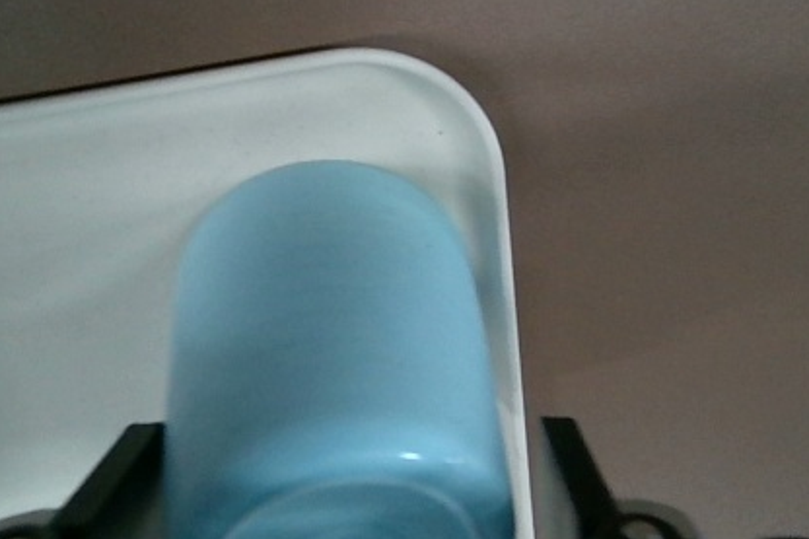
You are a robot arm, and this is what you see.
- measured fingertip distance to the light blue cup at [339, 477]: 5.7 centimetres
